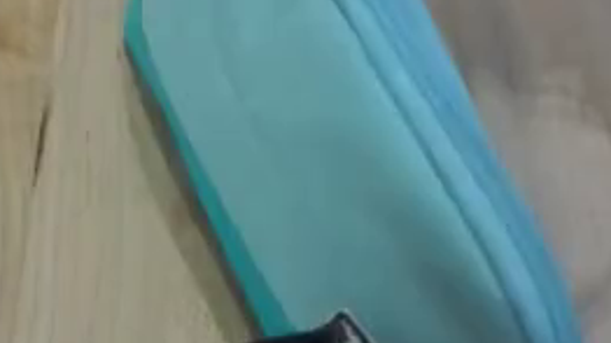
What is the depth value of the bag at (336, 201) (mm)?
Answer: 221 mm
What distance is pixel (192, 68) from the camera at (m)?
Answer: 0.265 m
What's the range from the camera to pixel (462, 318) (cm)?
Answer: 19.6 cm
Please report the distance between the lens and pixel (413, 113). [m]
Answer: 0.202 m
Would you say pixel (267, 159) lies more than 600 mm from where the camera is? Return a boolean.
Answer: false
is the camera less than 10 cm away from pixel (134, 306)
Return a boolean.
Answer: false
